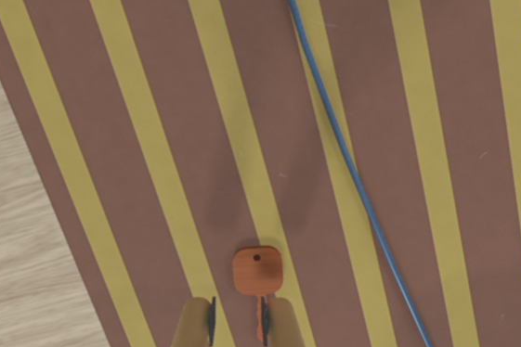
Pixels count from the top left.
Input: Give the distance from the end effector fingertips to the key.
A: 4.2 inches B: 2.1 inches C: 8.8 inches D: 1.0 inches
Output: D: 1.0 inches
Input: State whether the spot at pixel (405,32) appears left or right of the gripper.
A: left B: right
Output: B: right
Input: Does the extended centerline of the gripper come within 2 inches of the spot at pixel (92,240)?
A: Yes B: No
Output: B: No
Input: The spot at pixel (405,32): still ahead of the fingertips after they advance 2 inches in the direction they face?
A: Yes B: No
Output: B: No
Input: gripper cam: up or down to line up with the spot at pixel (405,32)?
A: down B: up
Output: B: up
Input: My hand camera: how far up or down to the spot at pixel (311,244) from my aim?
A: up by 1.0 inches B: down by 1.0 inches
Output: A: up by 1.0 inches
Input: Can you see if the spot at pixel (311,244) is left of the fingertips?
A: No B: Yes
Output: A: No
